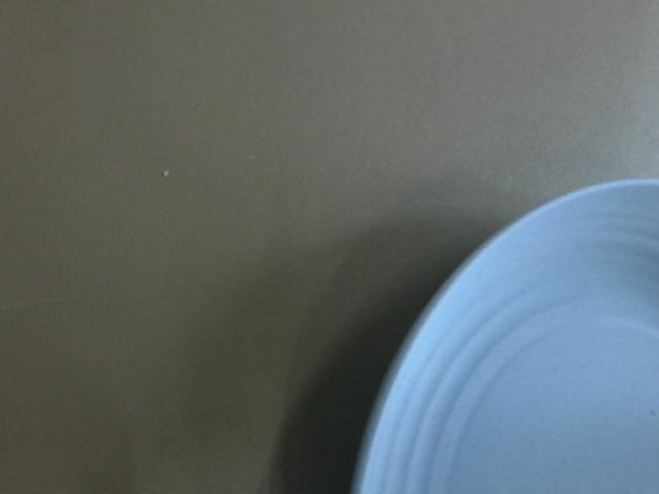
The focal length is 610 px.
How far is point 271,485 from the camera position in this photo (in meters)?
0.18

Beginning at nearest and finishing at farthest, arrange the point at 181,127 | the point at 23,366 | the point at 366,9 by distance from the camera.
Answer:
the point at 23,366 < the point at 181,127 < the point at 366,9

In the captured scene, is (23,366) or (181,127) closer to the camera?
(23,366)

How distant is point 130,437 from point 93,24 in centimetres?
11.5

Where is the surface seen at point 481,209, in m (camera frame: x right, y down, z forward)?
(0.052, -0.013, 0.213)

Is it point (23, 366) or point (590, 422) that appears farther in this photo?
point (590, 422)

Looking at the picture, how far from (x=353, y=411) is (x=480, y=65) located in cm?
12.7

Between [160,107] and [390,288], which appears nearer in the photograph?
[160,107]

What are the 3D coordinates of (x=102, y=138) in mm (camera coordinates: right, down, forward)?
(-63, -30, 170)

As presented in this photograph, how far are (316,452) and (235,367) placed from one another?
0.118 feet

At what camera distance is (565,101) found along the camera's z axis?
0.760 ft

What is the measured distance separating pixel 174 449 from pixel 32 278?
0.198ft

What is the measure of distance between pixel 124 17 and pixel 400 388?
132mm

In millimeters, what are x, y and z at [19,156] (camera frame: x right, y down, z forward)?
(-82, -24, 162)

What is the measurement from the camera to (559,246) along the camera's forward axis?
0.662 ft

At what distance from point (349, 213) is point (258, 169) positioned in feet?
0.10

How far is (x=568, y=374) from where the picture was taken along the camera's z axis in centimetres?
21.5

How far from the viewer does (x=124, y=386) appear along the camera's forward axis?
0.17m

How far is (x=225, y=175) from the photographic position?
7.16 inches

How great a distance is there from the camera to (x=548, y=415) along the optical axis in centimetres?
21.0

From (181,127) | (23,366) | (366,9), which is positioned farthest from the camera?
(366,9)

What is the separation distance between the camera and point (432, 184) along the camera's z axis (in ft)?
0.68

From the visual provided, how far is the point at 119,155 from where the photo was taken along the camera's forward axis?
172mm
